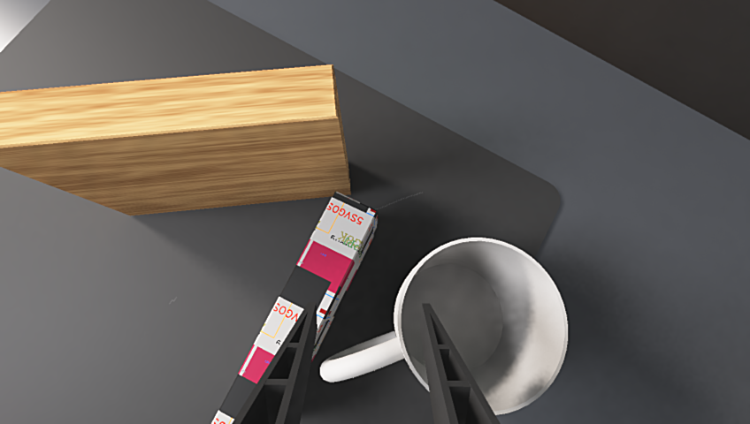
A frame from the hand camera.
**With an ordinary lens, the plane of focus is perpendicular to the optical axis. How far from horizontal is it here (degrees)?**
approx. 14°

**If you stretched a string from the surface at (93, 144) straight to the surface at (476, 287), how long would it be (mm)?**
approx. 212 mm

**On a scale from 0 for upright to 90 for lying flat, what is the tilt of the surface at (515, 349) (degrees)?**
approx. 3°

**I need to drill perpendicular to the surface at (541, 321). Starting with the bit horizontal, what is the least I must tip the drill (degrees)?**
approx. 2°

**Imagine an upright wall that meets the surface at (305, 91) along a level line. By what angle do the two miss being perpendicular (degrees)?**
approx. 0°

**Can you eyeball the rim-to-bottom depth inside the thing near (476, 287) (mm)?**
approx. 71 mm

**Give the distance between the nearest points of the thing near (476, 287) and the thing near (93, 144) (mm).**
approx. 64 mm

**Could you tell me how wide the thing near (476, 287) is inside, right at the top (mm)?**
approx. 72 mm

